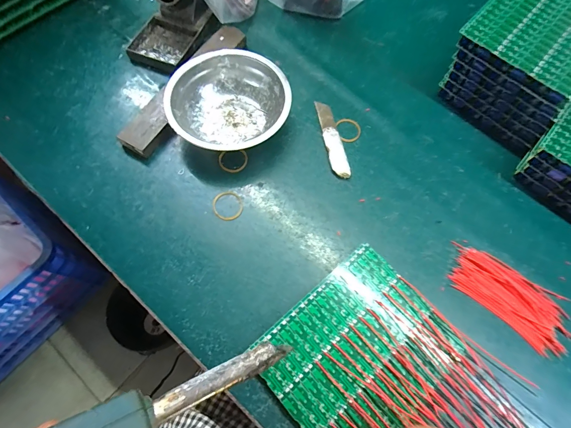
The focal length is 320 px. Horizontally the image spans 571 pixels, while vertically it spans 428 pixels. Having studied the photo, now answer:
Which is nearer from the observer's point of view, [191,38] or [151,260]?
[151,260]

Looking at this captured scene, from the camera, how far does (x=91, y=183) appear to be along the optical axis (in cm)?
33.5

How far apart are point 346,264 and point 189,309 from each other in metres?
0.15

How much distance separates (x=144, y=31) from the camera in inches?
15.74

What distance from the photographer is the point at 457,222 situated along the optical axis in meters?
0.34

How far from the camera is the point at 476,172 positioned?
36.0 cm

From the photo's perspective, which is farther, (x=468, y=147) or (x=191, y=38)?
(x=191, y=38)

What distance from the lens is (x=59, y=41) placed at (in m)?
0.40

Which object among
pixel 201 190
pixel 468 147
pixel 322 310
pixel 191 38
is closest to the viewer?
pixel 322 310

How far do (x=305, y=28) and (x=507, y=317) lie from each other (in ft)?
1.34

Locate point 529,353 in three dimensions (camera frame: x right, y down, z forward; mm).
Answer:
(221, 127, 291)

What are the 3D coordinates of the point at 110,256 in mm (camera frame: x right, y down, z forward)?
(-169, 41, 309)

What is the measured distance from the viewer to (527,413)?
0.892 feet

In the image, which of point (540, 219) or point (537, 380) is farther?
point (540, 219)

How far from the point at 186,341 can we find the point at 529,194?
38.6 centimetres

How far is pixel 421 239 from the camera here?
0.33m

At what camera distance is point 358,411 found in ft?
0.84

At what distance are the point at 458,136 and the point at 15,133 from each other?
494 millimetres

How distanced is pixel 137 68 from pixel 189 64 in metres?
0.09

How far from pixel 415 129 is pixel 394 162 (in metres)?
0.05

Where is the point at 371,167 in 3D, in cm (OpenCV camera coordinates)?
(9.5, -5.2, 35.5)

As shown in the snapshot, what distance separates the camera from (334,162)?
350 mm

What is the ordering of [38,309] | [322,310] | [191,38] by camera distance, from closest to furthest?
[322,310], [191,38], [38,309]
